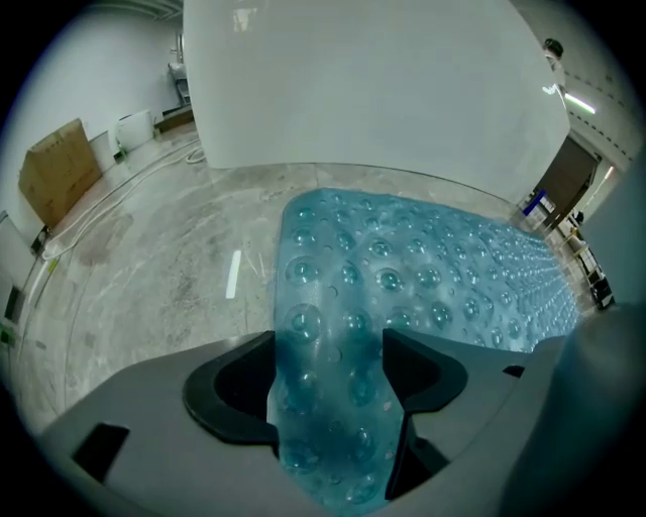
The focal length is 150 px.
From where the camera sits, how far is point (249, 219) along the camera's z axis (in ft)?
0.590

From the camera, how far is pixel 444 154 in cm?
29.4

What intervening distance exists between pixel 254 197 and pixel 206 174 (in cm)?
17.7

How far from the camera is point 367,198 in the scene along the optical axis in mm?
217

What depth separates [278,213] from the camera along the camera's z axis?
18.9 centimetres

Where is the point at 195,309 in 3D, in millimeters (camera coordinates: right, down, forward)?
(-123, 48, 113)

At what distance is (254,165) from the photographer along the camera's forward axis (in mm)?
271

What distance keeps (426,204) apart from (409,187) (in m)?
0.066

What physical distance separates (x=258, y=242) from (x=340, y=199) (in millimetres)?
125

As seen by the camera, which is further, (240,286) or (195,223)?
(195,223)

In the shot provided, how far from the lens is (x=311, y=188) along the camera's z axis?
0.756 feet

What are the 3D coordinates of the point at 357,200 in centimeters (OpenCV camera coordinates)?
(4.5, -8.4, 21.1)

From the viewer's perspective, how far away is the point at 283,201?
0.205 m

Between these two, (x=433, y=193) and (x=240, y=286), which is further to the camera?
(x=433, y=193)

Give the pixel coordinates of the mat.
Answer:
(404, 272)

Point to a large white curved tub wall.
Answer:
(373,81)

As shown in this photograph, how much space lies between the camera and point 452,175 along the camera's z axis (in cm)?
34.6

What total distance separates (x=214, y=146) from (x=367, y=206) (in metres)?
0.320

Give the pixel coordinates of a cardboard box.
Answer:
(57,171)

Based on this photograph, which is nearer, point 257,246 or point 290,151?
point 257,246
